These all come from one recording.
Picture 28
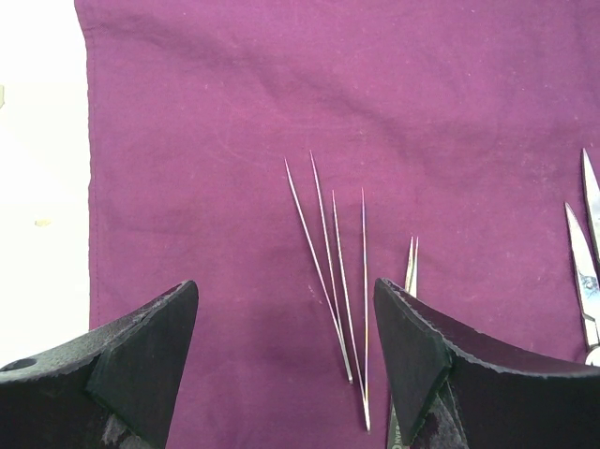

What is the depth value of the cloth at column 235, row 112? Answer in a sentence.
The distance from the camera to the cloth at column 235, row 112 is 0.222 metres.
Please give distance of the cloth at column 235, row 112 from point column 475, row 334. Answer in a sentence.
The cloth at column 235, row 112 and point column 475, row 334 are 0.184 metres apart.
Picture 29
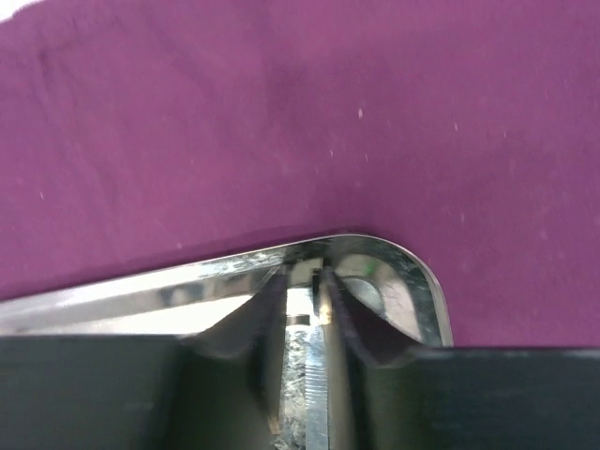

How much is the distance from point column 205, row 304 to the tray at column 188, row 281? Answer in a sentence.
The direct distance between point column 205, row 304 and the tray at column 188, row 281 works out to 0.013 metres.
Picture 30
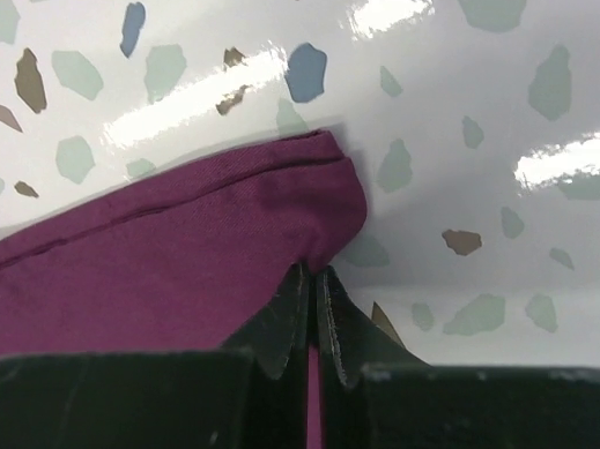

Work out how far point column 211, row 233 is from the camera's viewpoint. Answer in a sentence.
Point column 211, row 233 lies at roughly 0.154 metres from the camera.
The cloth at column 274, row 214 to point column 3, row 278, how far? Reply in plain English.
Straight-line distance, the cloth at column 274, row 214 to point column 3, row 278: 0.132 metres.
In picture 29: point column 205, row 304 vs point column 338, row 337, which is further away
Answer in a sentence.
Of point column 205, row 304 and point column 338, row 337, the one sitting further away is point column 205, row 304.
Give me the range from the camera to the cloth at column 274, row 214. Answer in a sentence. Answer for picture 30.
Measured from the camera, the cloth at column 274, row 214 is 0.142 metres away.
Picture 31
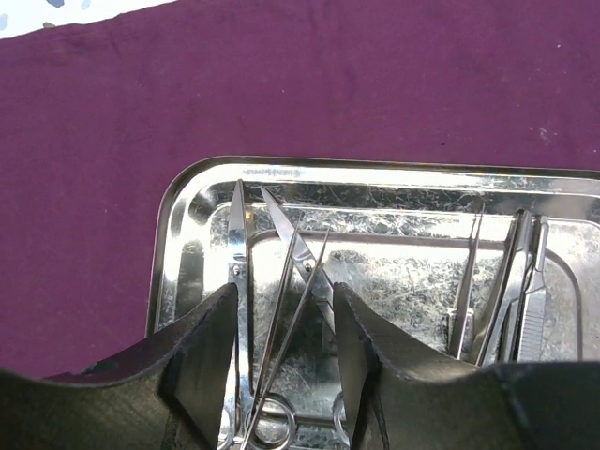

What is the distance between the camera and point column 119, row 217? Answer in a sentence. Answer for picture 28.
Point column 119, row 217 is at a depth of 0.216 metres.
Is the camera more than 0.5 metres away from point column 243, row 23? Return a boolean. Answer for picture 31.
False
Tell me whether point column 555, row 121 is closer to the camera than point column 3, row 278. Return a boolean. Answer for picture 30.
True
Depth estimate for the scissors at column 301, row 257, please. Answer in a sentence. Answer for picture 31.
The range from the camera to the scissors at column 301, row 257 is 0.188 metres.
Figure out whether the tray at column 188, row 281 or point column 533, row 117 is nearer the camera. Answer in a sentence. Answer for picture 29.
Of point column 533, row 117 and the tray at column 188, row 281, the lower depth value goes to point column 533, row 117.
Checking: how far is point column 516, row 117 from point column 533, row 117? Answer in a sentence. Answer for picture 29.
Going straight from point column 516, row 117 to point column 533, row 117 covers 0.005 metres.
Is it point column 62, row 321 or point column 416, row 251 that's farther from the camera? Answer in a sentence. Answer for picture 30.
Of point column 62, row 321 and point column 416, row 251, the more distant from the viewpoint is point column 62, row 321.
